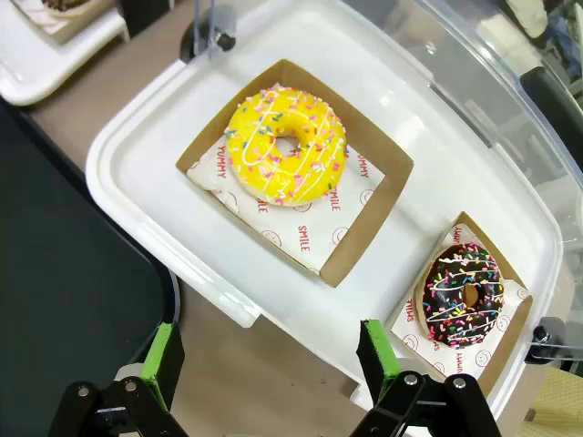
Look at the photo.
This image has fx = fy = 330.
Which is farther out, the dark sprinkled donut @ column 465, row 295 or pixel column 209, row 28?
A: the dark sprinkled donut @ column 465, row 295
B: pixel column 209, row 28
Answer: A
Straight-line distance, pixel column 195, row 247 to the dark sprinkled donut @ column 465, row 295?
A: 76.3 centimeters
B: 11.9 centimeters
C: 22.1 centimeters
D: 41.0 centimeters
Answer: C
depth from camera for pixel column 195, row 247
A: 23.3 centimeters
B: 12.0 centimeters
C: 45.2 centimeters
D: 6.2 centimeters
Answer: A
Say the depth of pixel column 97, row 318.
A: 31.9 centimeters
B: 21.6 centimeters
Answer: B
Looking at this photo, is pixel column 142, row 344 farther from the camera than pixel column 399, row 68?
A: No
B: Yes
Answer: A
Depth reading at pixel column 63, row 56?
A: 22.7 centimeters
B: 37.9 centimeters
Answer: A
